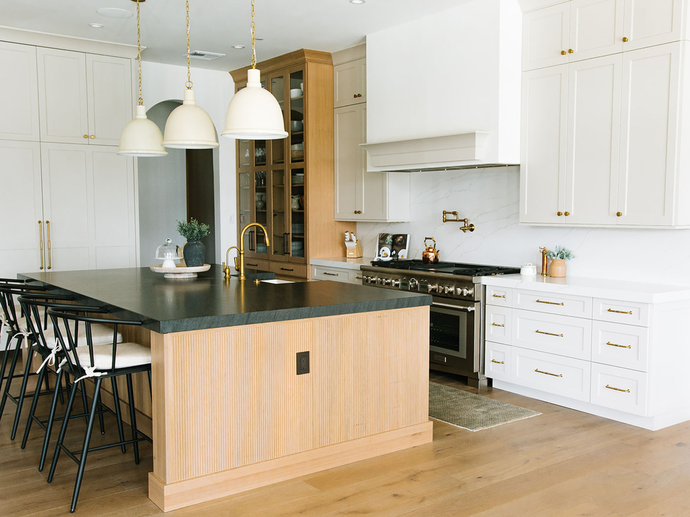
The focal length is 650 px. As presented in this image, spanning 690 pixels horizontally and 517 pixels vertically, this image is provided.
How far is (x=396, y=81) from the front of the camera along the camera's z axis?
5.33 metres

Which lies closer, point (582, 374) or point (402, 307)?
point (402, 307)

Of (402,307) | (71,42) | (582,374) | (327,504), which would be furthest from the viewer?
(71,42)

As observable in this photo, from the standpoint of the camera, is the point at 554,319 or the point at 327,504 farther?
the point at 554,319

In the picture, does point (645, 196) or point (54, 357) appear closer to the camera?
point (54, 357)

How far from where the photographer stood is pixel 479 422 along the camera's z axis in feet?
12.7

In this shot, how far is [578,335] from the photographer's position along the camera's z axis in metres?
4.03

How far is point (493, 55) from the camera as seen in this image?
4529 millimetres

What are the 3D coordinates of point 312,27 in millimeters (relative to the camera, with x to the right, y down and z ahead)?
(-270, -1920, 5389)

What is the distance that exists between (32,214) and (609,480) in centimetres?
510

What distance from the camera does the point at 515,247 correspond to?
16.6 feet

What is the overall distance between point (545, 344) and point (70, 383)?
307 centimetres

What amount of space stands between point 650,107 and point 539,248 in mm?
1366

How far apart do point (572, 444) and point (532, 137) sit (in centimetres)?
214

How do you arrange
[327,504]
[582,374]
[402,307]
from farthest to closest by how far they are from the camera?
[582,374], [402,307], [327,504]

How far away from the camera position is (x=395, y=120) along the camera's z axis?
535 cm

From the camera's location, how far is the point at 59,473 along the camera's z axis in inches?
125

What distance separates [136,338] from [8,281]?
1.16 metres

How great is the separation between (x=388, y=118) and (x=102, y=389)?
3.04 meters

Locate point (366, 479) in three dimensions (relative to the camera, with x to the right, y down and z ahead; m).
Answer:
(0.10, 1.05, 3.07)

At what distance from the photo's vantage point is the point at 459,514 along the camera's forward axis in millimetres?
2707

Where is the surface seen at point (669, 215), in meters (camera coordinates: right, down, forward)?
(1.89, -0.25, 3.75)

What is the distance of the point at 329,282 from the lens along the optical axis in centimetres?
399
